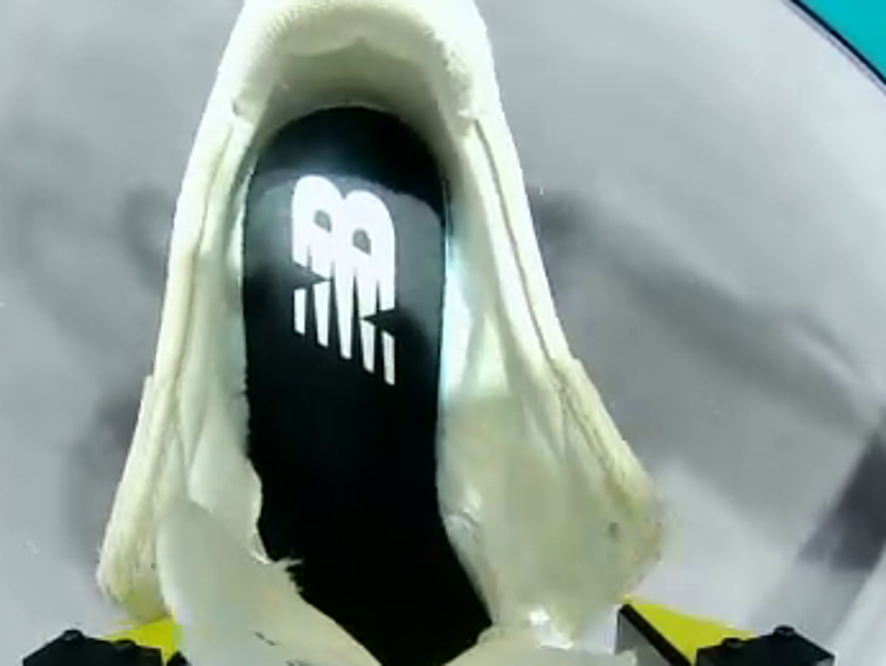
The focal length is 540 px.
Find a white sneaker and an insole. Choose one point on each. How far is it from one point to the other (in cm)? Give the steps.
White sneaker: at (385, 498), depth ≈ 16.0 cm
Insole: at (346, 195), depth ≈ 14.2 cm
Gap across the image ≈ 8.6 cm
Depth gap = 16.0 - 14.2 = 1.8 cm
Total distance = √(gap across the image² + depth gap²) = √(8.6² + 1.8²) = 8.8 cm
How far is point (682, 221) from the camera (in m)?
0.212
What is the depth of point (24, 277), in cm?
16.0
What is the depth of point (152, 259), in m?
0.171
